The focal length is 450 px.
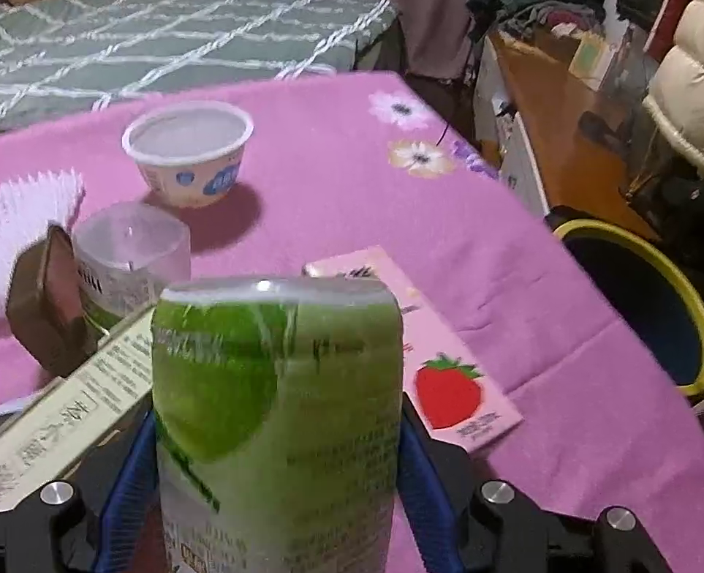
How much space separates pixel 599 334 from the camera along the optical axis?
27.8 centimetres

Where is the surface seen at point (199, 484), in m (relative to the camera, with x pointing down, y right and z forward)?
(0.038, -0.028, 0.077)

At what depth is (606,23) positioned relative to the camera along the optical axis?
166.5cm

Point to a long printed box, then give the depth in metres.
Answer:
[54,427], 0.110 metres

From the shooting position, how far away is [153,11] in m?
1.598

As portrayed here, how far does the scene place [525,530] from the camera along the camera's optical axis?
67 mm

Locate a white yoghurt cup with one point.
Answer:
[191, 152]

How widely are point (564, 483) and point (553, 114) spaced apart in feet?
3.795

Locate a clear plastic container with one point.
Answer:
(127, 259)

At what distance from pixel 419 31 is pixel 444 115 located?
69.8 centimetres

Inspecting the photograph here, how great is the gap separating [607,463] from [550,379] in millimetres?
62

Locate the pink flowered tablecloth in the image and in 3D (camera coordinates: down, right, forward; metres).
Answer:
(347,194), at (-0.071, -0.002, 0.342)

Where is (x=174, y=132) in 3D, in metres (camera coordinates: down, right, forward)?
(-0.120, -0.132, 0.311)

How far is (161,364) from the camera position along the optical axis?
8.3 cm

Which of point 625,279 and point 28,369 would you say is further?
point 625,279

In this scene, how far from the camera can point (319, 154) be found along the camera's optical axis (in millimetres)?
377

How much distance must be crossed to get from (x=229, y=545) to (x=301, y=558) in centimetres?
1.4

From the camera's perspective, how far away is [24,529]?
0.052 metres

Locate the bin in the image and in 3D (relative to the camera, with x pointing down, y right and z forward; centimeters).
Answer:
(640, 295), at (0.9, 36.5, 47.9)

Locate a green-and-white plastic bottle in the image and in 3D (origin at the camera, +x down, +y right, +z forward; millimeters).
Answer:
(274, 441), at (27, -13, 74)

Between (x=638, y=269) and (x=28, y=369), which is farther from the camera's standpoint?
(x=638, y=269)

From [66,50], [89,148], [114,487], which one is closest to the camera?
[114,487]

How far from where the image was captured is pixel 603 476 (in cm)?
20.3
